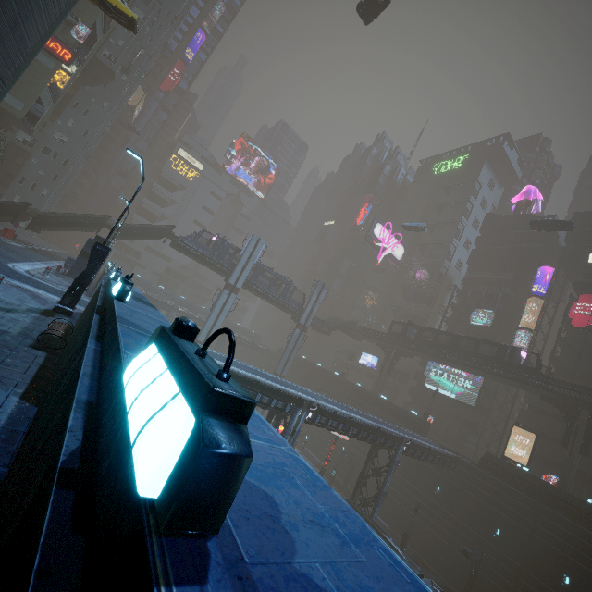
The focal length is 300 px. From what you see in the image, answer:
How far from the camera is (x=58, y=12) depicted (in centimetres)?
1695

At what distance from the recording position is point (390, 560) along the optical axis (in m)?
1.32

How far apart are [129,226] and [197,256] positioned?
28.7 feet

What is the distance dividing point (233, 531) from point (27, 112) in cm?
5012

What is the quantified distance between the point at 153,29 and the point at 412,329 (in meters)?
69.4

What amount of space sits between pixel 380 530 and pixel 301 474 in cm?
2852

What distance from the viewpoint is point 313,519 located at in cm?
134

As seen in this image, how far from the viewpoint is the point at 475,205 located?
73438 millimetres

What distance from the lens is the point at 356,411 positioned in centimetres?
2916

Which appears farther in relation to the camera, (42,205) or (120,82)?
(120,82)

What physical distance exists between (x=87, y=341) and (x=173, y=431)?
3.43 m

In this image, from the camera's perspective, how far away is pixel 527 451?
40.8 metres

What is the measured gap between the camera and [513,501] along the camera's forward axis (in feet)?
101

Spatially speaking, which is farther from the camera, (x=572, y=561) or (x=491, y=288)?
(x=491, y=288)

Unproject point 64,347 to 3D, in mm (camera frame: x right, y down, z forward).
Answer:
(-5810, 1287, 7422)

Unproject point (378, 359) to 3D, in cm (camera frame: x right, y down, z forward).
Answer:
(1942, 1486, 6944)

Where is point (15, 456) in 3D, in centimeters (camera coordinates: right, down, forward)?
(-345, 197, 363)

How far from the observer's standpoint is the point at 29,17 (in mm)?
14984

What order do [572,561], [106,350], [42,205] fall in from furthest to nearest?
[42,205], [572,561], [106,350]

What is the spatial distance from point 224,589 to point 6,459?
442 cm

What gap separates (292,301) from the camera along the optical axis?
4953cm

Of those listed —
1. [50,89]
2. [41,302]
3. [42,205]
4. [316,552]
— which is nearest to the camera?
[316,552]

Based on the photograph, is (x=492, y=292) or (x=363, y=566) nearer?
(x=363, y=566)
